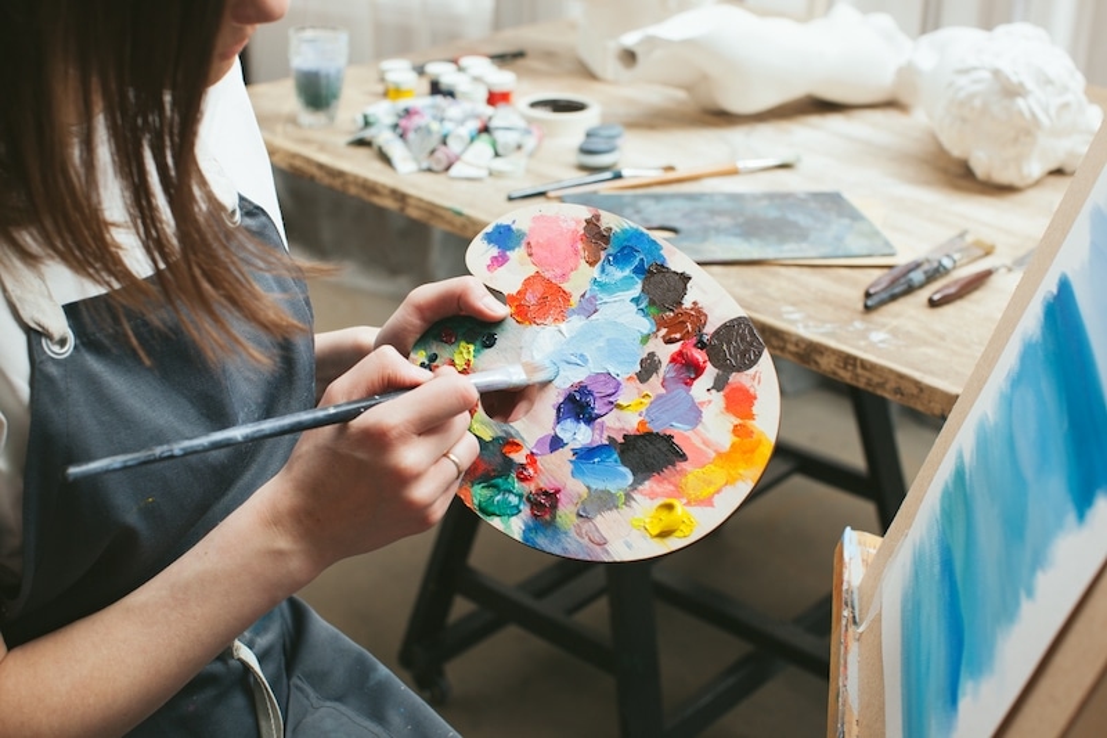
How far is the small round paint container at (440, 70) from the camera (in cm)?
178.7
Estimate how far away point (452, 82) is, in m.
1.728
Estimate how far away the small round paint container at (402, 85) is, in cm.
174.5
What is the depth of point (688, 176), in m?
1.470
